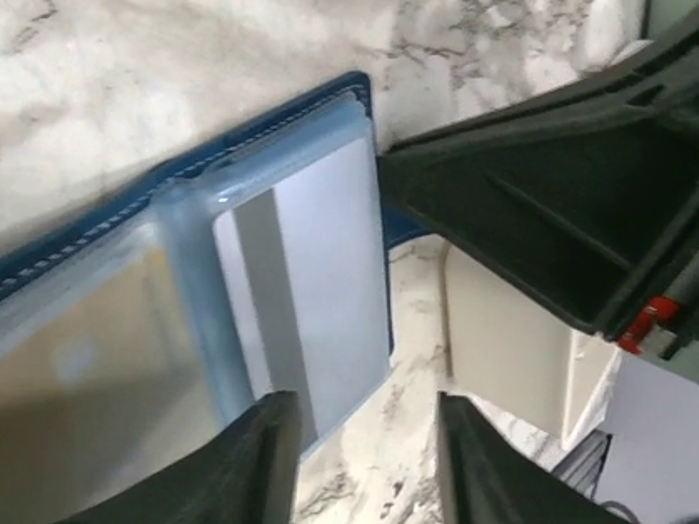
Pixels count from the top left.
1. What about the card holder at pixel (40, 384), within 27 mm of the jaw tips?
(A) Yes (B) No
(B)
